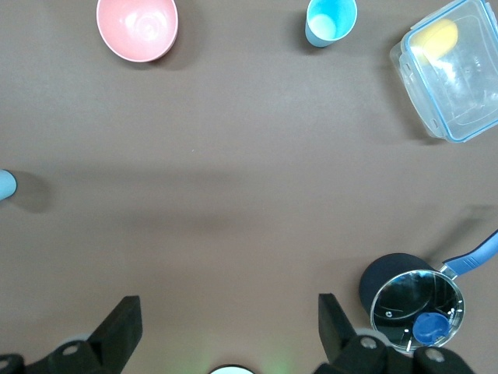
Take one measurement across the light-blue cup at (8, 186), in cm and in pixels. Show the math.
Actual span ≈ 4.7 cm
Opposite edges: (8, 172), (8, 196)
Span in the image = 196 − 172 = 24 px
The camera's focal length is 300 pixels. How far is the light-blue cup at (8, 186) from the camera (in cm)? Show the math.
Distance = focal length × actual span ÷ span in the image = 300 × 4.7 ÷ 24 = 58.8 cm
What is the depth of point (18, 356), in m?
0.098
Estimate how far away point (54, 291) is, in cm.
65.0
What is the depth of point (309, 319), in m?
0.650
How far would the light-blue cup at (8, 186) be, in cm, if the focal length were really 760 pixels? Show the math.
Distance = focal length × actual span ÷ span in the image = 760 × 4.7 ÷ 24 = 148.8 cm
